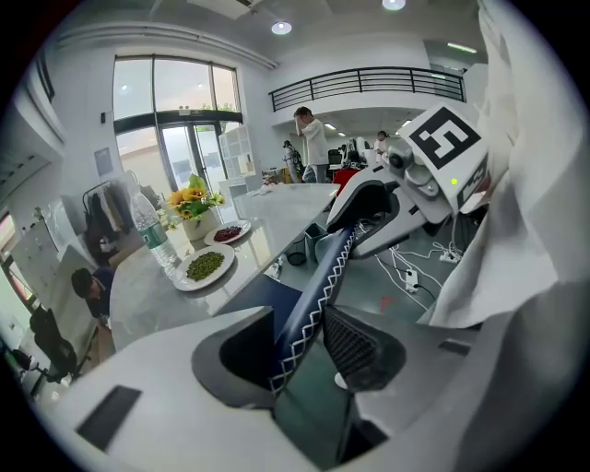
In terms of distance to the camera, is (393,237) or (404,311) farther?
(404,311)

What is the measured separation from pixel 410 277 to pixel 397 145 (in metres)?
1.288

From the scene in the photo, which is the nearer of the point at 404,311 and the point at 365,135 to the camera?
the point at 404,311

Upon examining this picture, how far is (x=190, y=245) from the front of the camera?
0.383 metres

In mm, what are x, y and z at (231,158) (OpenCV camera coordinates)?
(-1641, -1967, 3017)

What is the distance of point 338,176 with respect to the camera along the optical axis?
1.531 meters

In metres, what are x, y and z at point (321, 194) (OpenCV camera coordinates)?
(0.123, -0.223, 0.702)

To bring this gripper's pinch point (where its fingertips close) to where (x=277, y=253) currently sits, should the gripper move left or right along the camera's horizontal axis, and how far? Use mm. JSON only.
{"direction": "left", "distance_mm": 56}

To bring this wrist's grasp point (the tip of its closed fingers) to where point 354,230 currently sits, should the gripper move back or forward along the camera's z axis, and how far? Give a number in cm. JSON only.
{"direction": "forward", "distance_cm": 6.9}

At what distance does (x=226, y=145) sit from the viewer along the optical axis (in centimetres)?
286.6

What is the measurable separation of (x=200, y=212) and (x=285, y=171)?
5306 mm

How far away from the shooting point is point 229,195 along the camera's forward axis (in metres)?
3.199

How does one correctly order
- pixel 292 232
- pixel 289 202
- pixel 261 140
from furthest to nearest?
pixel 261 140, pixel 289 202, pixel 292 232

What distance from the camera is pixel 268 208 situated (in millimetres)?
585

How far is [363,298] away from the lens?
3.113 ft

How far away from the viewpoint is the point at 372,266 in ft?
3.943

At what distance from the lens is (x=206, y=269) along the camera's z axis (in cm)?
26.6

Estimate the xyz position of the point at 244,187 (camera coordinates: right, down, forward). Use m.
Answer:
(-1.191, -1.110, 2.930)

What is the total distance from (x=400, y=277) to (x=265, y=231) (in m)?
1.225

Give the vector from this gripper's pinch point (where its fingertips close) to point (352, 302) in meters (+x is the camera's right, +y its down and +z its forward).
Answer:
(0.398, 0.436, 0.826)

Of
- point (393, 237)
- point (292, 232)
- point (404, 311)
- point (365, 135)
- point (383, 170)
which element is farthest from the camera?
point (365, 135)

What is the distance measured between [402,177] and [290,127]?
20.845 ft

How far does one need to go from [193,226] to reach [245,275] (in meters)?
0.260

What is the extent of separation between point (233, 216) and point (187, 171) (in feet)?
11.628

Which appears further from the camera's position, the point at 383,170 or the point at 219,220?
the point at 219,220

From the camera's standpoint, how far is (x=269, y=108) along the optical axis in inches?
154.59

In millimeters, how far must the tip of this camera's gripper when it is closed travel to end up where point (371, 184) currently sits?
154
